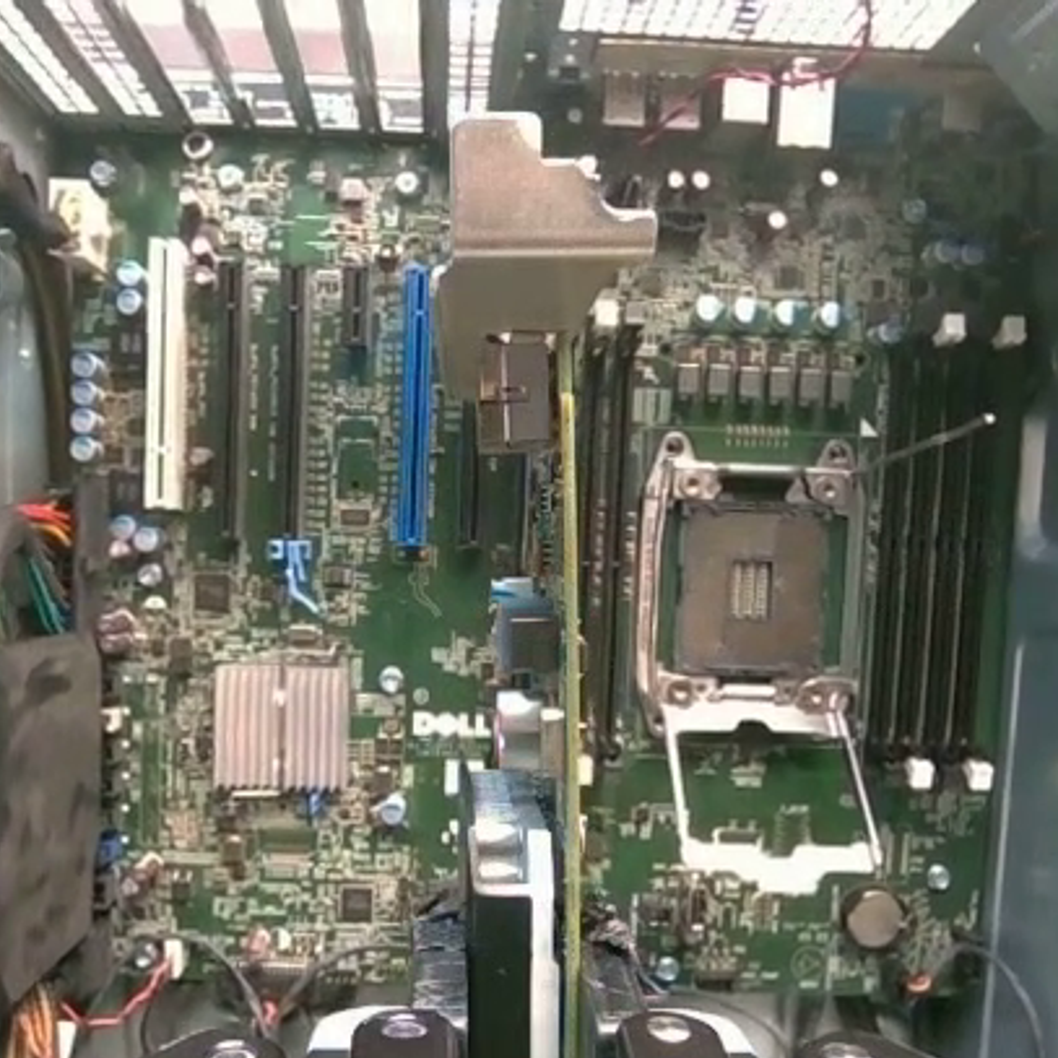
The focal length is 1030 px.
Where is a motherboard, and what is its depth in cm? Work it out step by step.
Pixel: (328, 622)
Edges: (92, 588), (1006, 538)
Apparent span = √((1006 - 92)² + (588 - 538)²) = 915 px
Actual span ≈ 31.0 cm
Depth = focal length × actual span / apparent span = 1030 × 31.0 / 915 = 34.9 cm
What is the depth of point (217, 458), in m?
0.341
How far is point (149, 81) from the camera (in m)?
0.300
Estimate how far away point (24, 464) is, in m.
0.322
